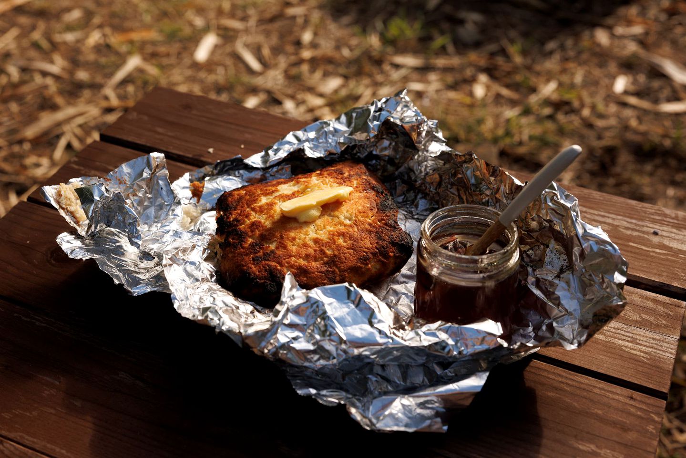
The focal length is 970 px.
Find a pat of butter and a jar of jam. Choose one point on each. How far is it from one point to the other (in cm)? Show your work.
Pat of butter: pixel (313, 202), depth ≈ 65.3 cm
Jar of jam: pixel (465, 273), depth ≈ 59.6 cm
Offset across the image ≈ 10.5 cm
Depth offset = 65.3 - 59.6 = 5.7 cm
Total distance = sqrt(offset across the image^2 + depth offset^2) = sqrt(10.5^2 + 5.7^2) = 11.9 cm
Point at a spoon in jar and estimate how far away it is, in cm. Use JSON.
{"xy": [525, 198], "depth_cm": 58.2}
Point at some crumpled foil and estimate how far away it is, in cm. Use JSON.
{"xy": [355, 318], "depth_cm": 58.7}
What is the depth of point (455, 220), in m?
0.645
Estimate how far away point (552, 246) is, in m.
0.651
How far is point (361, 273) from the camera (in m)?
0.643
